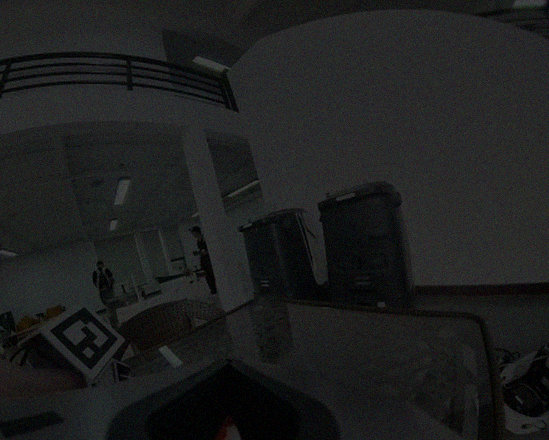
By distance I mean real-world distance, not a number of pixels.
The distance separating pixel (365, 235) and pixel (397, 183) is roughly 0.81 m.
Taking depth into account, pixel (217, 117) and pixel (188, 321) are 2.46 m apart.
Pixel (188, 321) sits 0.68 m from the camera.
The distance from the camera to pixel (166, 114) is 1.77 m.
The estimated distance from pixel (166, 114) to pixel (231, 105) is 1.22 m.
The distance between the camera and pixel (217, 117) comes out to 2.33 m.
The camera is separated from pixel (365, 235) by 1.19 m.
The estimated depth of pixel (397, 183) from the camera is 1.64 m.
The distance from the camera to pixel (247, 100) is 2.57 m.
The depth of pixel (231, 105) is 2.73 m.
